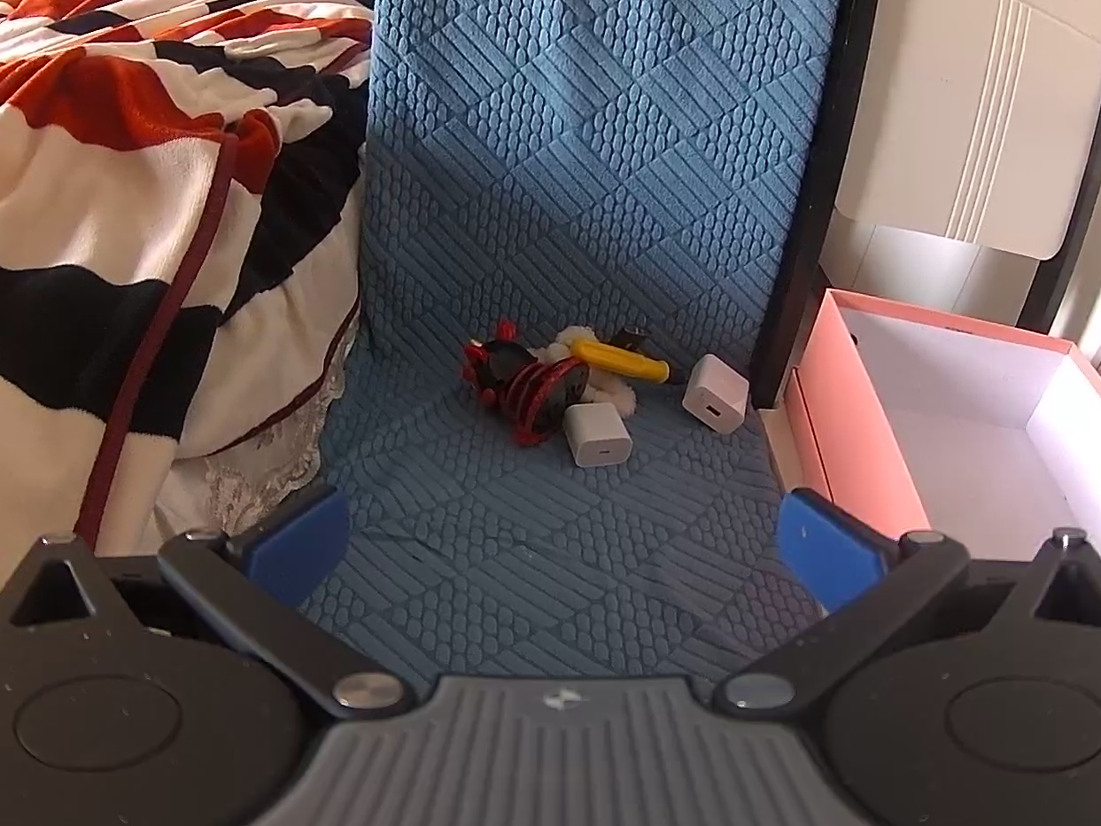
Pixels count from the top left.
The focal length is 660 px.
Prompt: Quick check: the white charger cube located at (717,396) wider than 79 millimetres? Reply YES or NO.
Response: NO.

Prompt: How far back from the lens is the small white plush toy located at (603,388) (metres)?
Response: 0.563 metres.

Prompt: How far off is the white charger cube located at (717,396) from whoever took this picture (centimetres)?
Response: 54.8 centimetres.

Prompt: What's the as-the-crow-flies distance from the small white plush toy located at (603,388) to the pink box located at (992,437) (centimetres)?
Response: 42.3 centimetres.

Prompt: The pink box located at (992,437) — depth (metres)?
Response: 0.593 metres.

